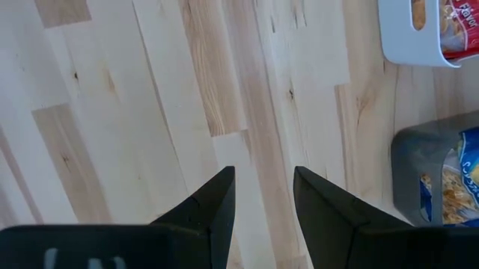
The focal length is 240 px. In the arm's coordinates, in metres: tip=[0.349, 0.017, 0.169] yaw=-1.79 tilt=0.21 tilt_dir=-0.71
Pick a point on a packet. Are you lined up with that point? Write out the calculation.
Packet: at (456, 25)
Going straight down, the gripper lands at: (236, 124)
Error right in the picture: about 0.195 m
Error up in the picture: about 0.099 m
Picture right, in the arm's axes = (cos(yaw), sin(yaw)) = (cos(-1.79), sin(-1.79)) = (-0.217, -0.976)
Picture up, in the arm's axes = (-sin(yaw), cos(yaw)) = (0.976, -0.217)
Move = error right * picture right + error up * picture up = 0.195 * (-0.217, -0.976) + 0.099 * (0.976, -0.217) = (0.054, -0.212) m
New position = tip + move = (0.349, 0.017) + (0.054, -0.212) = (0.403, -0.195) m
Length of the move = sqrt(0.054^2 + (-0.212)^2) = 0.219 m
Lined up (within 0.02 m)? 0.219 >= 0.02, so no
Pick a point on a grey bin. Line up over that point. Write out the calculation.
Grey bin: at (423, 142)
Going straight down, the gripper lands at: (236, 124)
Error right in the picture: about 0.215 m
Error up in the picture: about -0.018 m
Picture right, in the arm's axes = (cos(yaw), sin(yaw)) = (cos(-1.79), sin(-1.79)) = (-0.217, -0.976)
Picture up, in the arm's axes = (-sin(yaw), cos(yaw)) = (0.976, -0.217)
Move = error right * picture right + error up * picture up = 0.215 * (-0.217, -0.976) + (-0.018) * (0.976, -0.217) = (-0.064, -0.206) m
New position = tip + move = (0.349, 0.017) + (-0.064, -0.206) = (0.285, -0.189) m
Length of the move = sqrt((-0.064)^2 + (-0.206)^2) = 0.216 m
Lined up already (within 0.02 m)? 0.216 >= 0.02, so no
